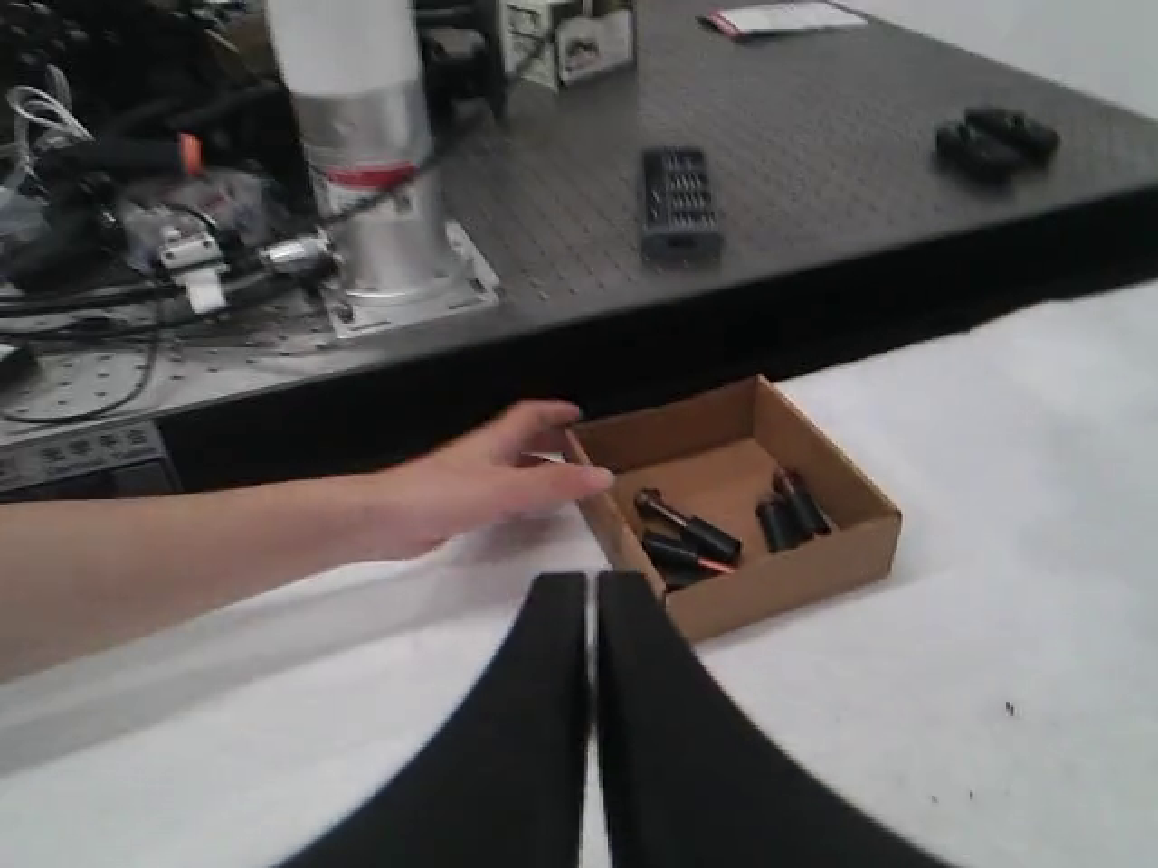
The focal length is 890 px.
[request] Check whether the width of the box at pixel (710, 451) is under 10 cm. Reply YES or NO.
[reply] NO
